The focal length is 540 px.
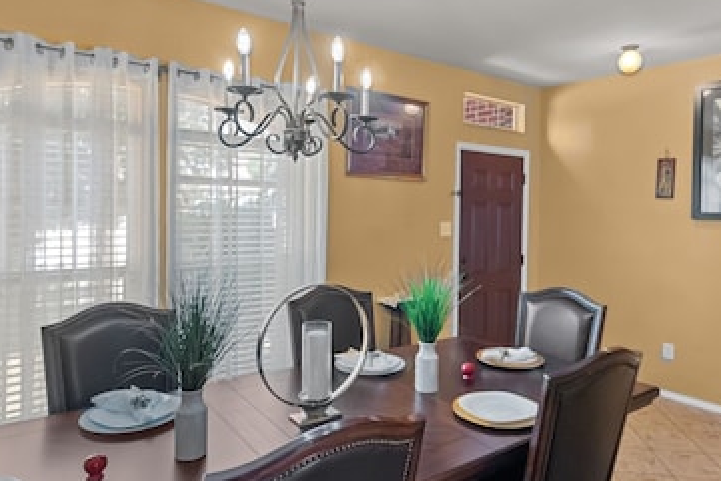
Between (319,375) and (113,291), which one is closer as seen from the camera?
(319,375)

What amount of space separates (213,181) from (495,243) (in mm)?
2531

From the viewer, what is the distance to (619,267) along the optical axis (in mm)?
4219

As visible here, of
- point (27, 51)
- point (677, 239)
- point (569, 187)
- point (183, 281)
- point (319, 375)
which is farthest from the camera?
point (569, 187)

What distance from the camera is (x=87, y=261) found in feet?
8.75

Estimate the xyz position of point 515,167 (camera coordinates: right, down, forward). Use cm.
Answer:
(139, -65, 467)

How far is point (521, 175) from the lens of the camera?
4.71 meters

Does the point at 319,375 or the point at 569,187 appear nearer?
the point at 319,375

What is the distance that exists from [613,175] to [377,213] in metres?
1.99

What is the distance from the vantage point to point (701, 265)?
371cm

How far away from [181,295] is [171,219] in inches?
15.8

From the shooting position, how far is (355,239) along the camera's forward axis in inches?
146

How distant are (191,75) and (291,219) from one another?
970 mm

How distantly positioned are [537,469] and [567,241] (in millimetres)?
3492

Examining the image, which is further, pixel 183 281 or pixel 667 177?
pixel 667 177

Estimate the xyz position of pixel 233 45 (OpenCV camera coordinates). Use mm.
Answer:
(-719, -1129, 3144)

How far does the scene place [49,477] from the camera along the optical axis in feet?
4.41

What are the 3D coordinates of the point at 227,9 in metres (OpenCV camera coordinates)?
(-0.75, -1.33, 3.11)

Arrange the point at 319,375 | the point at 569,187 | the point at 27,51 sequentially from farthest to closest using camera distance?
1. the point at 569,187
2. the point at 27,51
3. the point at 319,375

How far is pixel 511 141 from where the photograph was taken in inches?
182

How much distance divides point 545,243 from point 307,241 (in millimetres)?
2463

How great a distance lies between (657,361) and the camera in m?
4.00

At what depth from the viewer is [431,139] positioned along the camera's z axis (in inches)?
160
